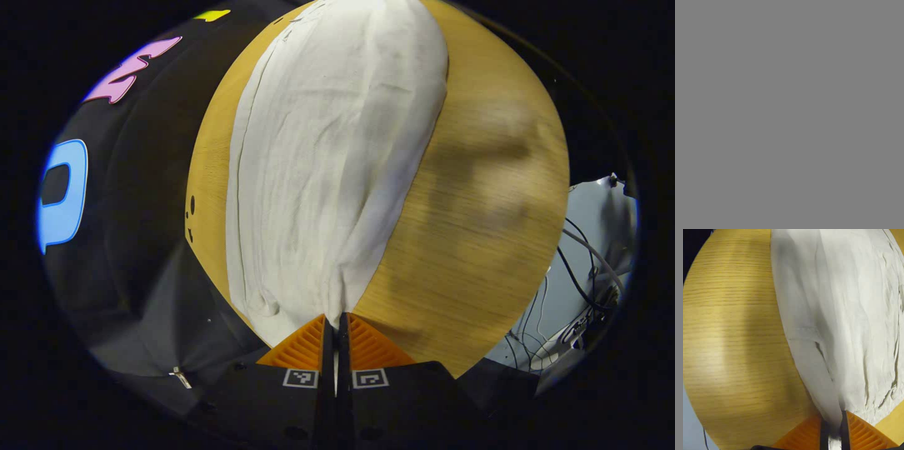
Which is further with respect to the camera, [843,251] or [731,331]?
[843,251]

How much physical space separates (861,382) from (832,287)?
0.134 m

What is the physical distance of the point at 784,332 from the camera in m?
0.136

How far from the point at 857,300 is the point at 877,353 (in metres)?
0.087

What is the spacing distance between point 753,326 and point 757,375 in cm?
4.7

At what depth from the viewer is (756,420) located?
0.115 metres

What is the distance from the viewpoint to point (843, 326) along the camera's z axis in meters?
0.154

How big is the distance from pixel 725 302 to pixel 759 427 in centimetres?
12.8

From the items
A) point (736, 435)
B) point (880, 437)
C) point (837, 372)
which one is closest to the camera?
point (880, 437)

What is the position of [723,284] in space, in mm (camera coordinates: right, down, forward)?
(-67, -55, 115)

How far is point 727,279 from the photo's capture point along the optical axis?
11.6cm

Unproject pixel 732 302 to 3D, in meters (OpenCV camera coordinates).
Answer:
(-0.055, -0.036, 0.118)

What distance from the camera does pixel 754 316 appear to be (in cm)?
12.6

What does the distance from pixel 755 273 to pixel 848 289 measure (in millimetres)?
111

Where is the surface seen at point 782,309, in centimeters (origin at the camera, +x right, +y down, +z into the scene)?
(-1.0, -3.1, 13.4)

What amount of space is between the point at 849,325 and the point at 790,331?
0.070m

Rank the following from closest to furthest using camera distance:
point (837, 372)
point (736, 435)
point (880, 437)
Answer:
point (880, 437), point (736, 435), point (837, 372)

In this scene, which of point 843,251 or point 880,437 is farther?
point 843,251

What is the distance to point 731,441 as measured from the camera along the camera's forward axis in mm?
100

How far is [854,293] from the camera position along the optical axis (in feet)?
0.552

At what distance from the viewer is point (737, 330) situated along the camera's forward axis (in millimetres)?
119

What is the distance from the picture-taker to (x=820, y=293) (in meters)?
0.148

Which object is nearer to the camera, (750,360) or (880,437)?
(880,437)
